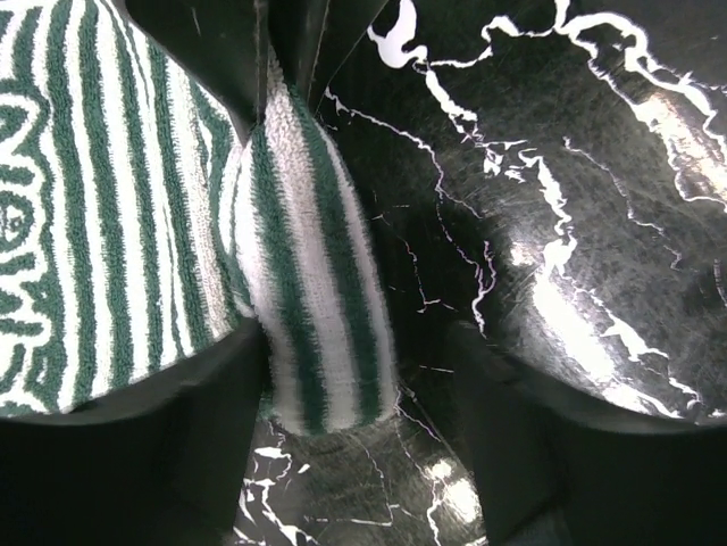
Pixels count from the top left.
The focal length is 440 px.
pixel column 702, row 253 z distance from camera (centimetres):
15.1
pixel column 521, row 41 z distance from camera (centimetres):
15.9
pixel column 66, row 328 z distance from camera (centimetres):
18.4
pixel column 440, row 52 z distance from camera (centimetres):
16.6
